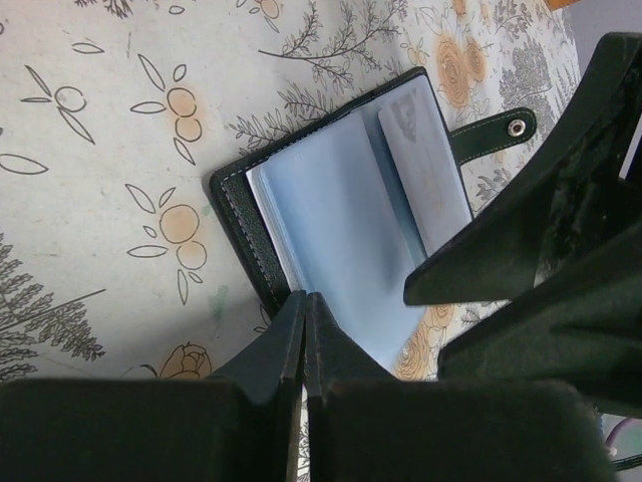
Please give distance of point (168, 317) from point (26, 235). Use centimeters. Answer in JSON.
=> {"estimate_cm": 4.1}
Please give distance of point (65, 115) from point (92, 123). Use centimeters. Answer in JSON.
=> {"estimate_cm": 0.6}
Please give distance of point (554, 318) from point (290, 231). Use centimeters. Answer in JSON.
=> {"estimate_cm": 8.3}
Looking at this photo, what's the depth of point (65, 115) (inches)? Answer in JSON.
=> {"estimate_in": 4.1}
